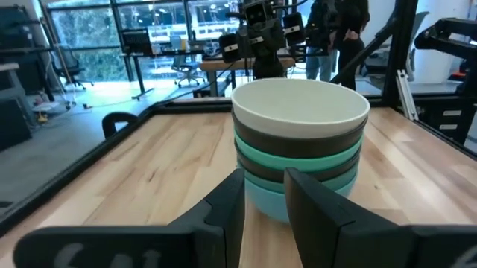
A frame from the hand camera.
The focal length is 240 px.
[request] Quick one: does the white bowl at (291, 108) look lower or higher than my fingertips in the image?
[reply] higher
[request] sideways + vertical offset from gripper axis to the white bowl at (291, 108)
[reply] 5.7 cm to the right, then 2.1 cm down
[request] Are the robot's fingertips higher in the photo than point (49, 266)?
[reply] yes
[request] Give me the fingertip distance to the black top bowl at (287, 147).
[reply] approximately 11.9 cm
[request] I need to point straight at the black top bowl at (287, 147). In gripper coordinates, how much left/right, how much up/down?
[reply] 3.2 cm to the right, then 3.1 cm down
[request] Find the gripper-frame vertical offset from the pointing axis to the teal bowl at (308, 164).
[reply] 4.6 cm down
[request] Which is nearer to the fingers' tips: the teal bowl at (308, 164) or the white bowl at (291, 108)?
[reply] the teal bowl
